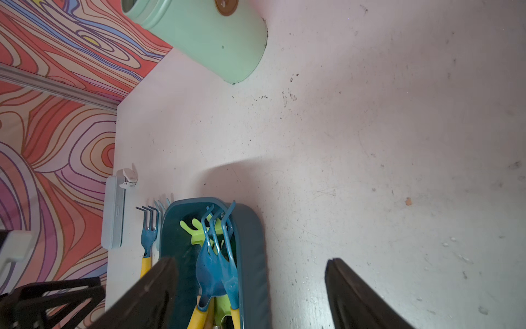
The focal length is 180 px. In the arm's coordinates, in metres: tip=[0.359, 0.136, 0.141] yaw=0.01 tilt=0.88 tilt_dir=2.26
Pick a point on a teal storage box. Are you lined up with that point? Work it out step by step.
Teal storage box: pixel (249, 255)
Spot straight below the gripper: (329, 234)
Gap right in the image ≈ -0.074 m
Gap up in the image ≈ -0.023 m
Image right, in the arm's axes = (cos(yaw), sin(yaw)) = (cos(0.01), sin(0.01)) = (1.000, 0.010)
Image up, in the arm's axes = (-sin(yaw), cos(yaw)) = (-0.010, 1.000)
Move = gap right × image right + gap up × image up = -0.074 × (1.000, 0.010) + (-0.023) × (-0.010, 1.000) = (-0.074, -0.024) m
Target = tip + move = (0.359, 0.136) + (-0.074, -0.024) = (0.285, 0.112) m
Distance to move = √((-0.074)² + (-0.024)²) = 0.078 m
Lined up (within 0.02 m)? 0.078 ≥ 0.02, so no
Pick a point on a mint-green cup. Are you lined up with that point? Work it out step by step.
Mint-green cup: pixel (205, 36)
Spot straight below the gripper: (329, 234)
Gap right in the image ≈ -0.107 m
Gap up in the image ≈ 0.217 m
Image right, in the arm's axes = (cos(yaw), sin(yaw)) = (cos(0.01), sin(0.01)) = (1.000, 0.010)
Image up, in the arm's axes = (-sin(yaw), cos(yaw)) = (-0.010, 1.000)
Move = gap right × image right + gap up × image up = -0.107 × (1.000, 0.010) + 0.217 × (-0.010, 1.000) = (-0.109, 0.216) m
Target = tip + move = (0.359, 0.136) + (-0.109, 0.216) = (0.250, 0.352) m
Distance to move = √((-0.109)² + 0.216²) = 0.242 m
Lined up (within 0.02 m)? 0.242 ≥ 0.02, so no
